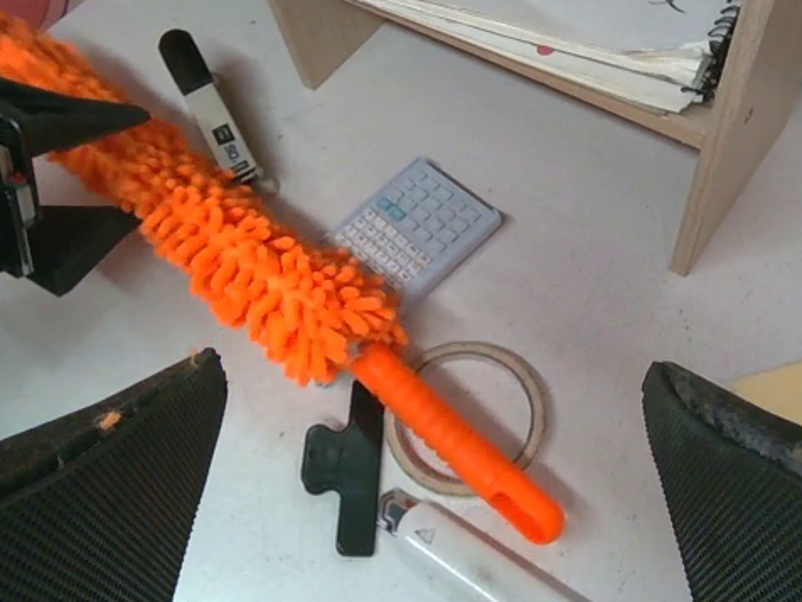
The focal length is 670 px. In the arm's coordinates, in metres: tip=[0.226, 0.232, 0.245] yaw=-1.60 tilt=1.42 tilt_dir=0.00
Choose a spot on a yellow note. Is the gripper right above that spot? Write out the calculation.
Yellow note: pixel (801, 392)
Spot straight below the gripper: (500, 552)
Error right in the image ~ 0.168 m
Error up in the image ~ 0.083 m
Image right, in the arm's axes = (cos(yaw), sin(yaw)) = (cos(-1.60), sin(-1.60)) = (-0.029, -1.000)
Image up, in the arm's axes = (-sin(yaw), cos(yaw)) = (1.000, -0.029)
Move = error right * image right + error up * image up = 0.168 * (-0.029, -1.000) + 0.083 * (1.000, -0.029) = (0.078, -0.170) m
New position = tip + move = (0.226, 0.232) + (0.078, -0.170) = (0.304, 0.062) m
Distance to move = sqrt(0.078**2 + (-0.170)**2) = 0.187 m
Lined up (within 0.02 m)? 0.187 >= 0.02, so no
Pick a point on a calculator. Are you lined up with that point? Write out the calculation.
Calculator: pixel (422, 223)
Spot straight below the gripper: (500, 552)
Error right in the image ~ -0.046 m
Error up in the image ~ 0.206 m
Image right, in the arm's axes = (cos(yaw), sin(yaw)) = (cos(-1.60), sin(-1.60)) = (-0.029, -1.000)
Image up, in the arm's axes = (-sin(yaw), cos(yaw)) = (1.000, -0.029)
Move = error right * image right + error up * image up = -0.046 * (-0.029, -1.000) + 0.206 * (1.000, -0.029) = (0.207, 0.040) m
New position = tip + move = (0.226, 0.232) + (0.207, 0.040) = (0.433, 0.272) m
Distance to move = sqrt(0.207**2 + 0.040**2) = 0.211 m
Lined up (within 0.02 m)? 0.211 >= 0.02, so no
